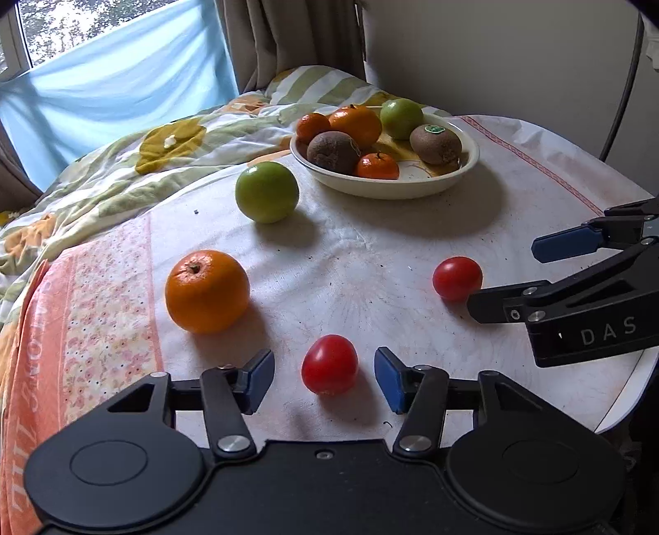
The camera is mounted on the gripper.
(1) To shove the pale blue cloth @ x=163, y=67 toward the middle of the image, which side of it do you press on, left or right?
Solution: Left.
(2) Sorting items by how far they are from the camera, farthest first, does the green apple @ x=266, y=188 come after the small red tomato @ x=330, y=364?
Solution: No.
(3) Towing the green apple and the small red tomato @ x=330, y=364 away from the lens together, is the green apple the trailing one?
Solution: No.
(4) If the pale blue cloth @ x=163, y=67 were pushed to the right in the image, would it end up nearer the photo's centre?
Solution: Yes.
